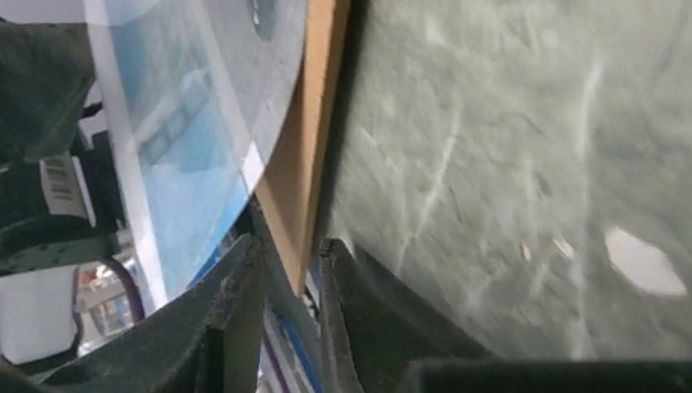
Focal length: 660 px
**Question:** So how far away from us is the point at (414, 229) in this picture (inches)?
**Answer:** Its depth is about 4.2 inches.

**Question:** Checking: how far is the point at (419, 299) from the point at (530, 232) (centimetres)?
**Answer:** About 4.5 centimetres apart.

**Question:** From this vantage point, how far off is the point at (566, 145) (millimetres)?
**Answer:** 59 millimetres or so.

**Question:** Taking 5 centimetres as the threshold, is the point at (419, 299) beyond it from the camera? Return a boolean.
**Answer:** true

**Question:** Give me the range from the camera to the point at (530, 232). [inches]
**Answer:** 2.8 inches.

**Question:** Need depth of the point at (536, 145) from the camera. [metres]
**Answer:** Close to 0.064 metres.

